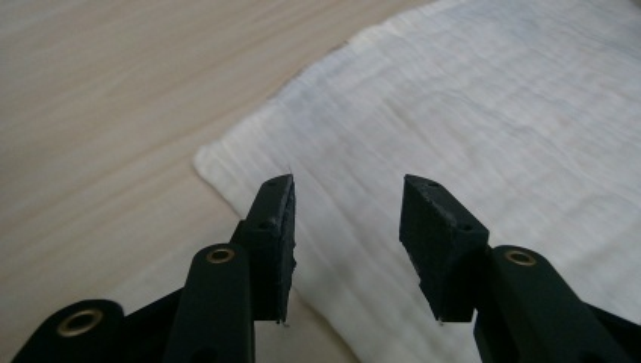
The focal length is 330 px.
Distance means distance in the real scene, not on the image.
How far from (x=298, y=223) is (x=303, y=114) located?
63 millimetres

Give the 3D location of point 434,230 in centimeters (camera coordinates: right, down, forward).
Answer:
(2.8, 1.2, 8.0)

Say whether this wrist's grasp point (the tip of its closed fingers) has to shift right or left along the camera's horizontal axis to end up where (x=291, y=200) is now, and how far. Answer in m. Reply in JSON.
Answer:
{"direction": "left", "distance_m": 0.018}

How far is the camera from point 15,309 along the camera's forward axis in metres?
0.132

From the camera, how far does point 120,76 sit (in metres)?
0.192

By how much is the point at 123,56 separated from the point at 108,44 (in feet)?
0.056

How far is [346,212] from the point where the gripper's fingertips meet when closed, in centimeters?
3.8

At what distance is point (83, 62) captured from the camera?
0.198 m

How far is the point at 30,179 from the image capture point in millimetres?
160

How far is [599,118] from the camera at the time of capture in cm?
17.7

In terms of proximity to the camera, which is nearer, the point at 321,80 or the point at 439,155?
the point at 439,155

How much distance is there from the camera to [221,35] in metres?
0.209

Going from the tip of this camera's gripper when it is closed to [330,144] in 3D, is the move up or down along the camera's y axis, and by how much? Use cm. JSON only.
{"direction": "up", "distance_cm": 2.7}

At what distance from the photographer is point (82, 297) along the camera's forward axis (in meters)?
0.134

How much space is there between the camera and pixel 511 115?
17.8 centimetres

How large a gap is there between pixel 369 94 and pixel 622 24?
17.9 centimetres

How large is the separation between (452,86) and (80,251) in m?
0.205

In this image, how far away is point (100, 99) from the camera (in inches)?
7.24

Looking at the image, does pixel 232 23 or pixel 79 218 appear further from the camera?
pixel 232 23

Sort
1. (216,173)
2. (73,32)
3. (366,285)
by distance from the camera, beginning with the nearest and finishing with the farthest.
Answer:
(366,285), (216,173), (73,32)

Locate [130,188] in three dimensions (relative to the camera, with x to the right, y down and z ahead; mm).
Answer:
(-91, 3, 157)

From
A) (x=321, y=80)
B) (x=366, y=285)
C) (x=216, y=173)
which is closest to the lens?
(x=366, y=285)

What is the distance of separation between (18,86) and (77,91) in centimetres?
3.5

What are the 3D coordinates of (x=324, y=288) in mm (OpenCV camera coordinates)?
(1, 44, 135)

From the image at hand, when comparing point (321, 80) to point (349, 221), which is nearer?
point (349, 221)

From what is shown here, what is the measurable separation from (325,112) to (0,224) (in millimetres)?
162

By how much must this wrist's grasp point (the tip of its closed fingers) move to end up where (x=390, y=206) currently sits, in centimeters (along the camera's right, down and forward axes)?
(2.3, 0.4, 3.9)
